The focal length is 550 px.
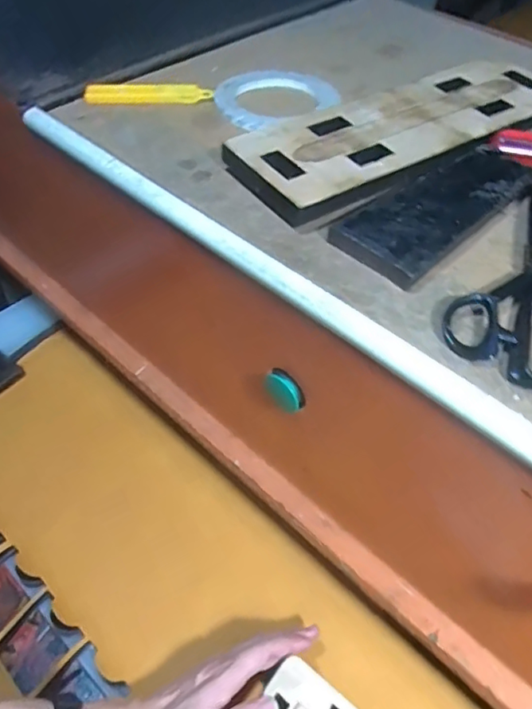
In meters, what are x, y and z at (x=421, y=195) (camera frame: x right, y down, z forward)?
(0.126, -0.129, 0.457)

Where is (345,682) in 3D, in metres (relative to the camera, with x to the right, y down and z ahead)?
(0.082, 0.338, 0.563)

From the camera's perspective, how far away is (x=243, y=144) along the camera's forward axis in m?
0.474

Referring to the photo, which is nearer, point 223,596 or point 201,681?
point 201,681

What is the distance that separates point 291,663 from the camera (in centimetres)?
51.8

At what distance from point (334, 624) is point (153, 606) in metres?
0.205

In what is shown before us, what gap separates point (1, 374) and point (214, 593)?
0.415m

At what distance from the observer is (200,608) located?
616mm

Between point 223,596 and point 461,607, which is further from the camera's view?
point 223,596

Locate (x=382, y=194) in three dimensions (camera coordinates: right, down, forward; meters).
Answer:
(0.097, -0.134, 0.469)

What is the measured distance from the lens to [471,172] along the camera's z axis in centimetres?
48.8

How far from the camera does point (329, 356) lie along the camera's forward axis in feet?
1.465

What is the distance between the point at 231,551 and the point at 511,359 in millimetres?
425

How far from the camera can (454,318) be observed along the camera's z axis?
0.388 meters

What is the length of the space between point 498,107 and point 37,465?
67.4cm

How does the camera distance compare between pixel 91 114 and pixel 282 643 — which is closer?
pixel 282 643

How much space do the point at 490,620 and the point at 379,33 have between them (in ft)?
2.090

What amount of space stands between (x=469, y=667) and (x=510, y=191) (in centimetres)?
41.3

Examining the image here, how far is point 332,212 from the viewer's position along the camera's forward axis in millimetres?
463

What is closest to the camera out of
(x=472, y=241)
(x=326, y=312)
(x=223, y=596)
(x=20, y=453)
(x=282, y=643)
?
(x=326, y=312)

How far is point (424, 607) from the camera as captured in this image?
0.501 m

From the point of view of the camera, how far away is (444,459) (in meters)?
0.429

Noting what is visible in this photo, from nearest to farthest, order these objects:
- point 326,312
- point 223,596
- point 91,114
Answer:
point 326,312, point 91,114, point 223,596
